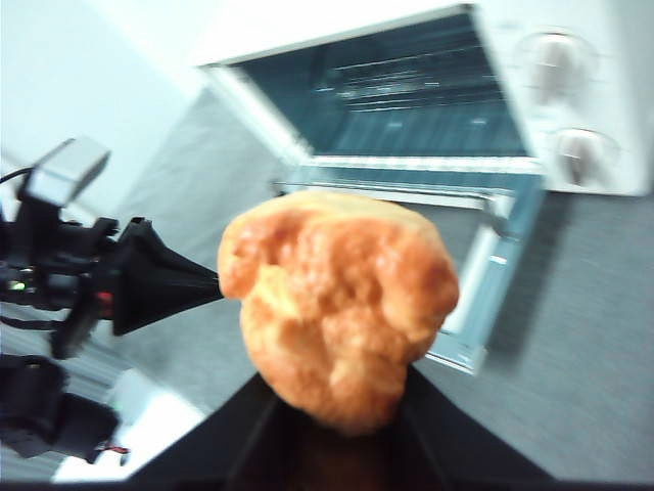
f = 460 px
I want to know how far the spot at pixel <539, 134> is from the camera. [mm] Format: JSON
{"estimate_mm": 314}
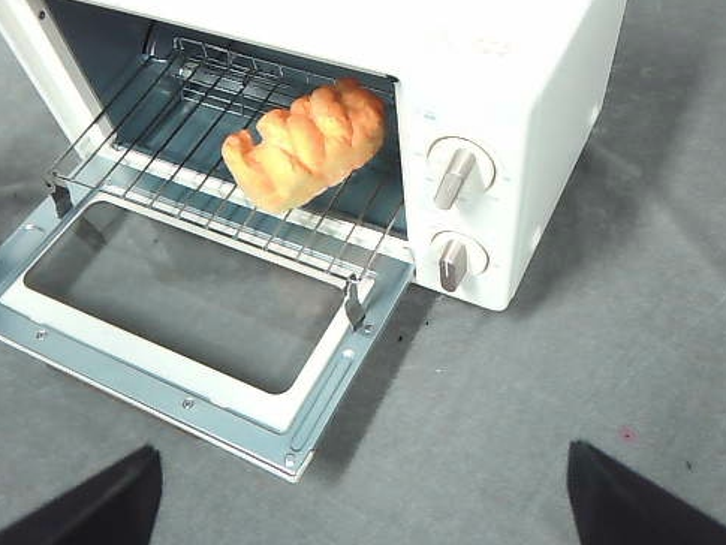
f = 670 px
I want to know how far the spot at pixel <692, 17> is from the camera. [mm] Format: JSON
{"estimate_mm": 630}
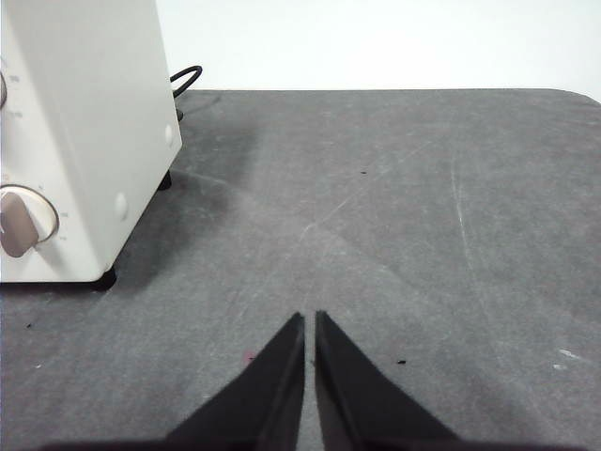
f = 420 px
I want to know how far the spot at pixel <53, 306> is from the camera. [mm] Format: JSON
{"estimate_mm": 285}
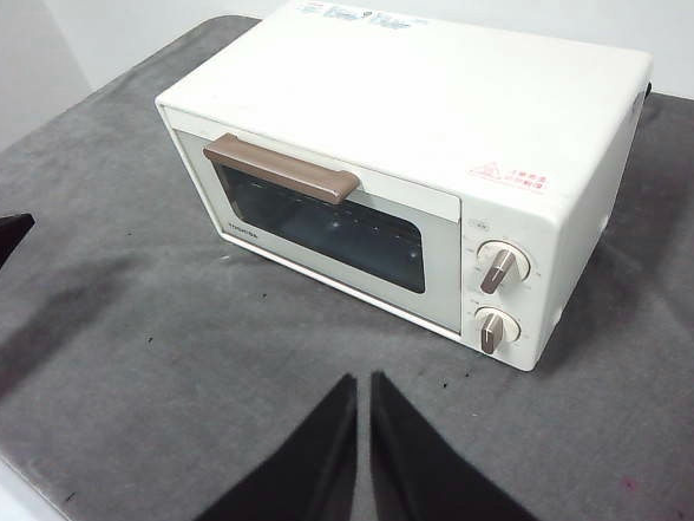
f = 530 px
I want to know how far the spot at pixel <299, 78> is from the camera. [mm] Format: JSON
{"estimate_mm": 459}
